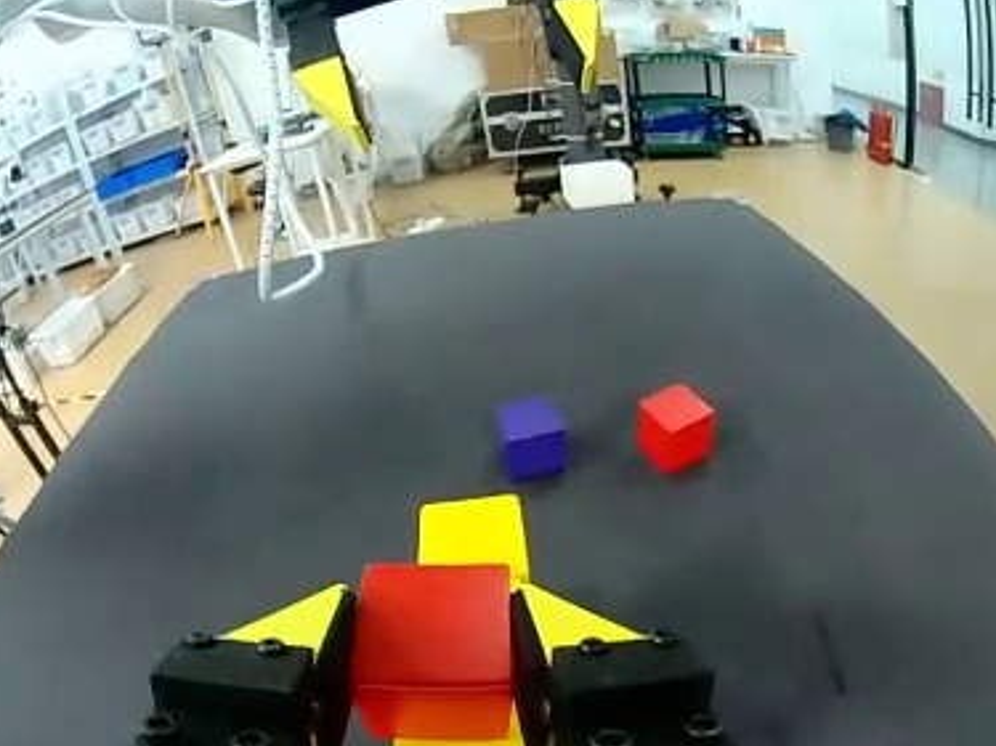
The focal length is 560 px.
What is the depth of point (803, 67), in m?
3.40
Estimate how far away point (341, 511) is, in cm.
29.8
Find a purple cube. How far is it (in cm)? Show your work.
Location: (532, 428)
Edge pixels: (532, 399), (532, 479)
Size in pixels = 479 − 399 = 80 px
True size ≈ 4.2 cm
Distance = focal length × true size ÷ size in pixels = 560 × 4.2 ÷ 80 = 29.4 cm
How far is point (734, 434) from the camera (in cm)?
29.0
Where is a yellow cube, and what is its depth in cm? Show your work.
Location: (479, 529)
Edge pixels: (420, 537), (524, 537)
Size in pixels = 524 − 420 = 104 px
True size ≈ 2.9 cm
Distance = focal length × true size ÷ size in pixels = 560 × 2.9 ÷ 104 = 15.6 cm
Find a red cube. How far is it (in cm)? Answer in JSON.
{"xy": [675, 420], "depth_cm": 26.7}
